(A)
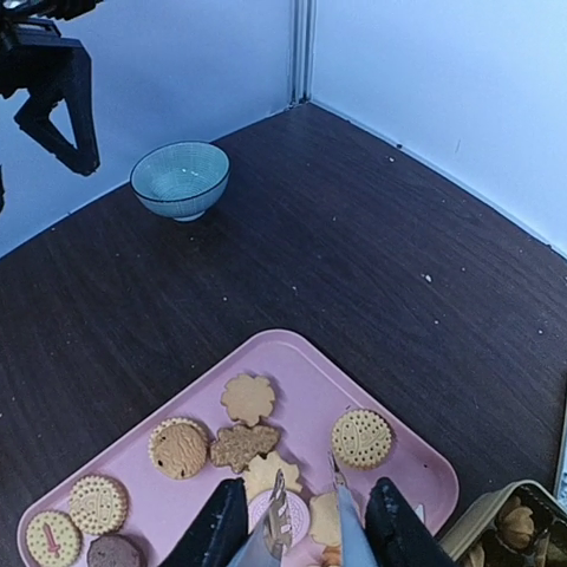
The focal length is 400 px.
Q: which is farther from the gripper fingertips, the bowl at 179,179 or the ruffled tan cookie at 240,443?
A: the bowl
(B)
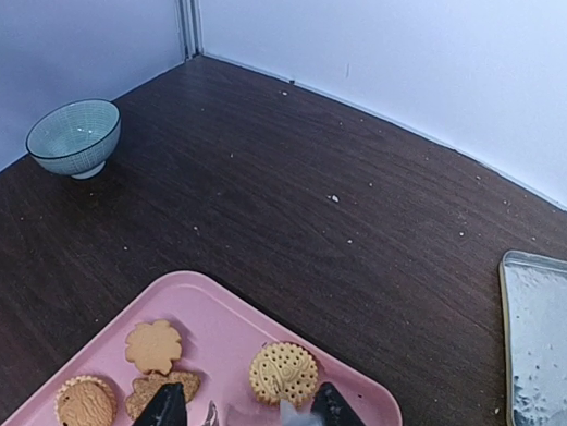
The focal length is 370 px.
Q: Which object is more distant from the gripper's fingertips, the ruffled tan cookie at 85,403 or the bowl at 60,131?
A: the bowl
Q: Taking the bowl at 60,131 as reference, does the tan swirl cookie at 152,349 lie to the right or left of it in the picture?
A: right
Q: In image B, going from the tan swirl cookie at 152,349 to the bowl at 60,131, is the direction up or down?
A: up
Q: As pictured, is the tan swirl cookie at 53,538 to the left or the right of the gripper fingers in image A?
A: left
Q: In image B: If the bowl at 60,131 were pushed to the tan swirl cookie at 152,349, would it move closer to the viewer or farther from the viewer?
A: closer
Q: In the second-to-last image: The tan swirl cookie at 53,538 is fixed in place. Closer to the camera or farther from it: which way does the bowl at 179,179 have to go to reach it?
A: closer
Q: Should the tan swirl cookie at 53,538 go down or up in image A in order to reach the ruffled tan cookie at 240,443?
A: up
